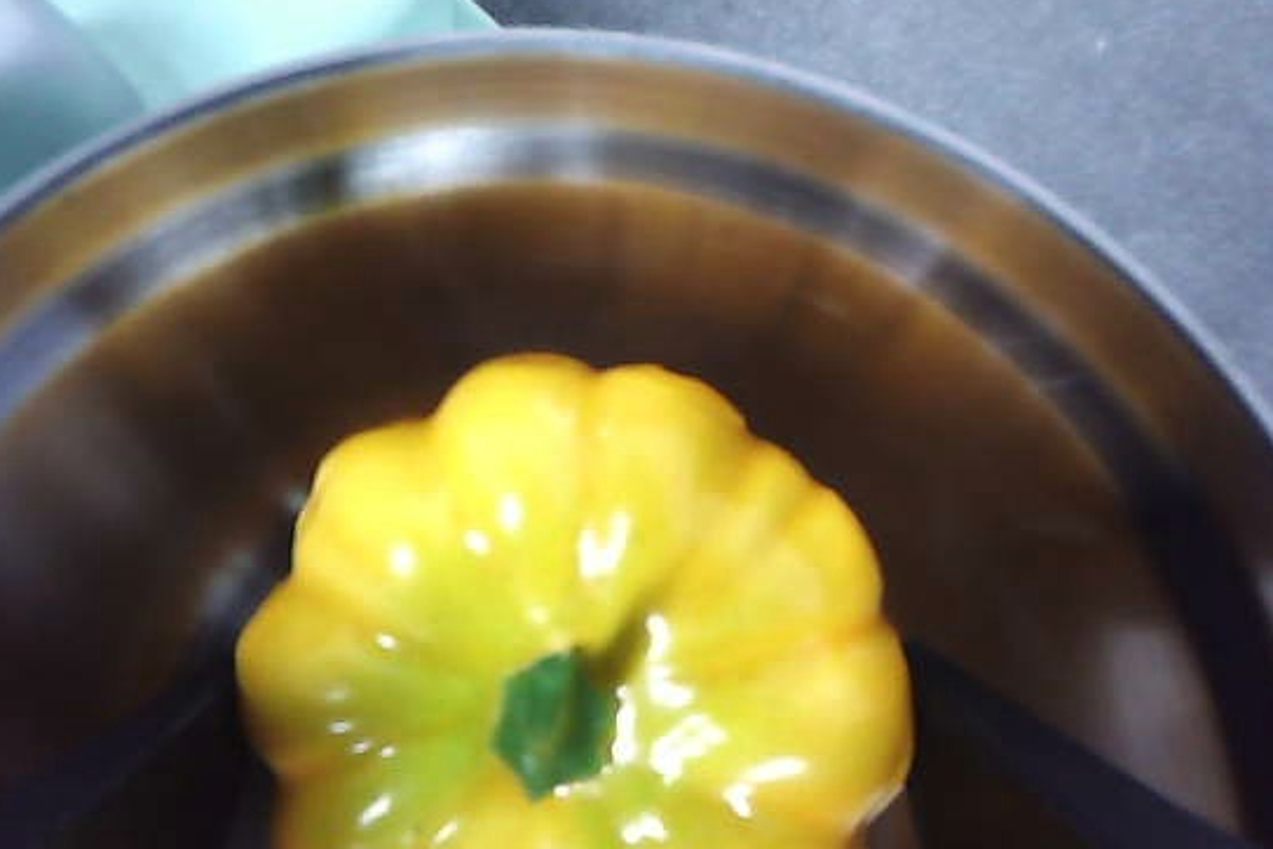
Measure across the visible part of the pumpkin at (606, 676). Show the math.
Actual size ≈ 6.5 cm
Edge pixels: (240, 676), (906, 676)
Size in pixels = 906 − 240 = 666 px
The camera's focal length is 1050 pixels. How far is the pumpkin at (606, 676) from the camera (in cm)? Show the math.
Depth = focal length × actual size ÷ size in pixels = 1050 × 6.5 ÷ 666 = 10.2 cm
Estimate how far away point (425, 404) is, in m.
0.134
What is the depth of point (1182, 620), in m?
0.105
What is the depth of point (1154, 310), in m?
0.097
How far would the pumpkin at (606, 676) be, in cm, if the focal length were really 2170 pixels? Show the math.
Depth = focal length × actual size ÷ size in pixels = 2170 × 6.5 ÷ 666 = 21.2 cm
